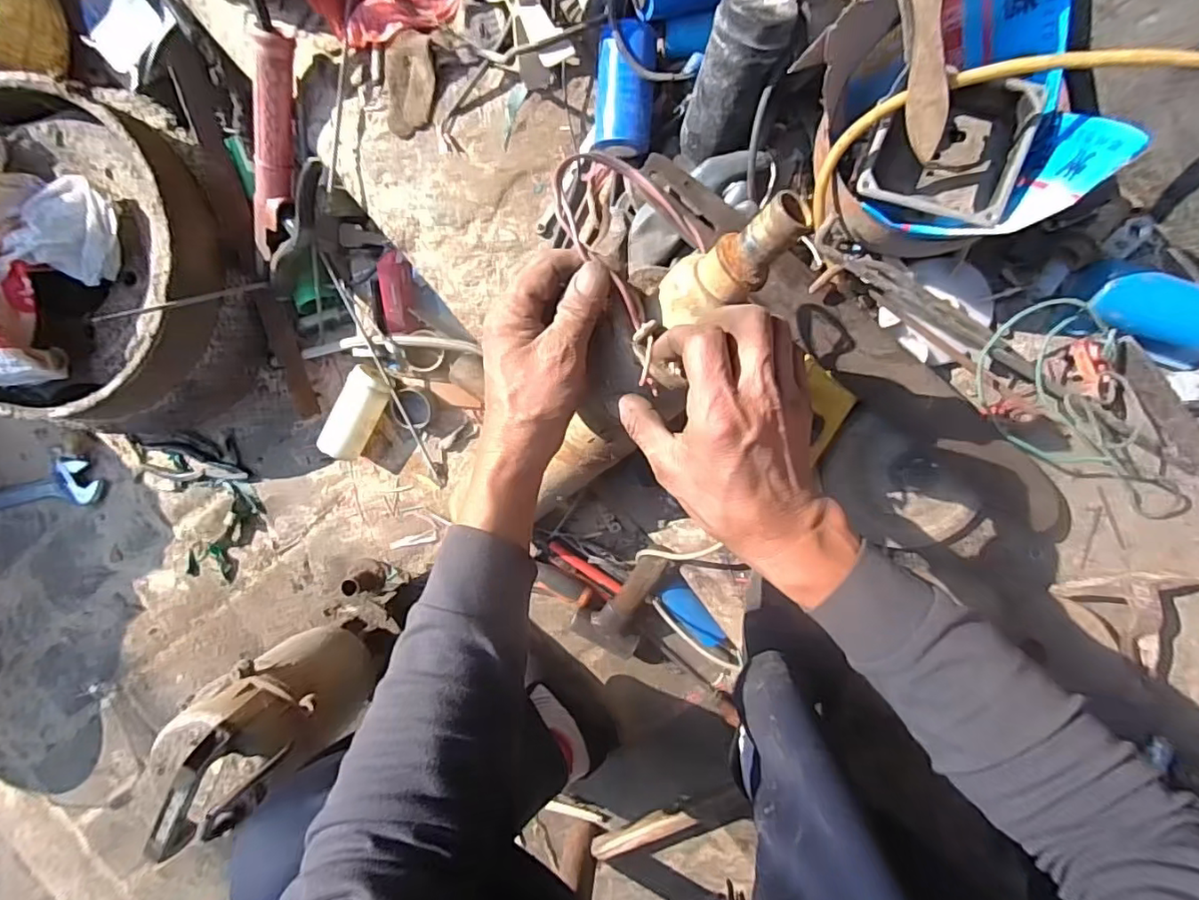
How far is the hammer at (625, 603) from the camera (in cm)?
69.7
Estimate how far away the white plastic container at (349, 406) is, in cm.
75.6
